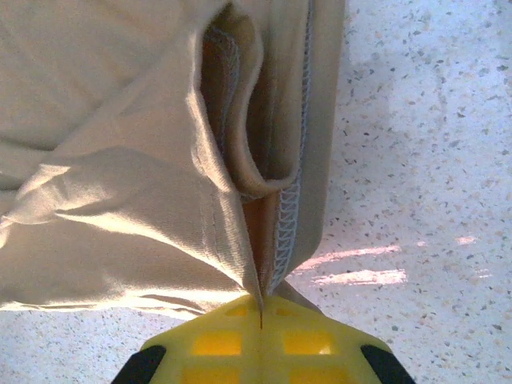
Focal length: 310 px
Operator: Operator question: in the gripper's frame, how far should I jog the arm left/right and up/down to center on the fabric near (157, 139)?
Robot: Left by 5.1 centimeters / up by 2.8 centimeters.
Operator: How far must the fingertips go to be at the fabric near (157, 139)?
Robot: 10.2 centimeters.
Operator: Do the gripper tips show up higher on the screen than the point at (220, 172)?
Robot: No.
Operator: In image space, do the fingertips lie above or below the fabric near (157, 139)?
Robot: Below.
